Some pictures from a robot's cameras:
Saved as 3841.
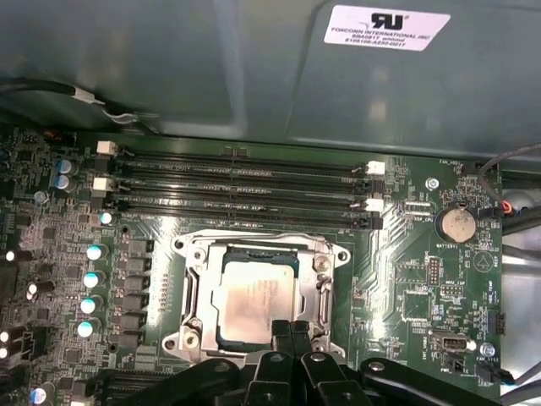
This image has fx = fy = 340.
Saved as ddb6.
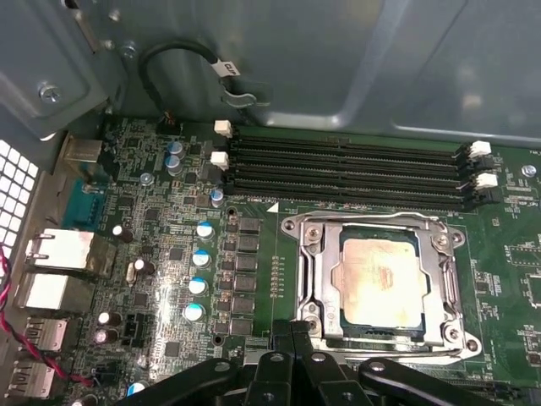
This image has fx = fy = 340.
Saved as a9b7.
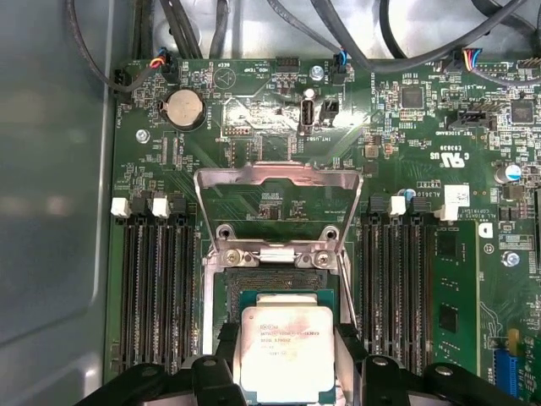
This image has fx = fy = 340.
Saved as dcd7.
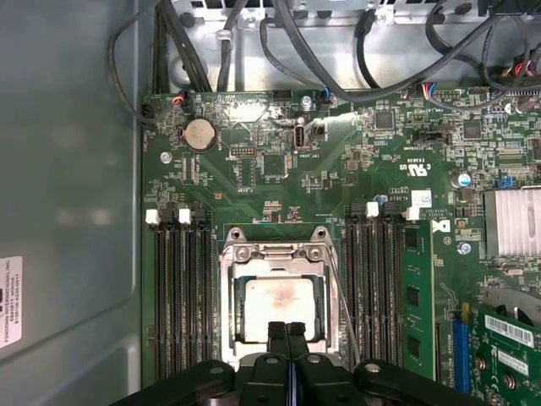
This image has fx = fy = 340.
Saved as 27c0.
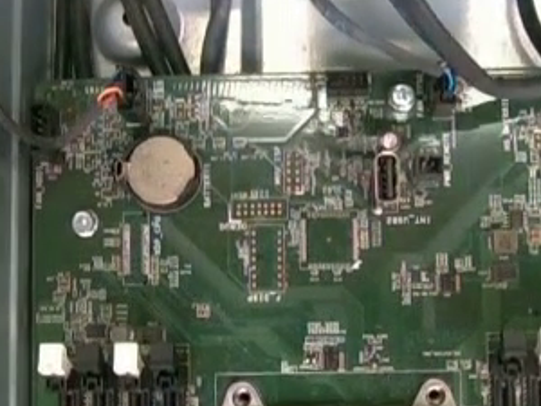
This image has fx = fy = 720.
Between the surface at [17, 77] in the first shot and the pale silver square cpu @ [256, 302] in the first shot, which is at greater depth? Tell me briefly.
The pale silver square cpu @ [256, 302] in the first shot is the more distant one.

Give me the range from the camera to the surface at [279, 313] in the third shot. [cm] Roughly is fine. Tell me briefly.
Roughly 16 cm.

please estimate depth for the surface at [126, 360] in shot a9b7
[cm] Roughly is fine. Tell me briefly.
17 cm, roughly.

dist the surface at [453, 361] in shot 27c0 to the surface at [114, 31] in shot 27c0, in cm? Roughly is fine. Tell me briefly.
About 15 cm.

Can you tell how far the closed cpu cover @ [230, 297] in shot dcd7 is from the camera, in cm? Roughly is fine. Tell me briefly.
Somewhere near 22 cm.

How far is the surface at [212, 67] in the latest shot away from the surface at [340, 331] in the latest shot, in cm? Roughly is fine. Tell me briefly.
It comes to 9 cm.

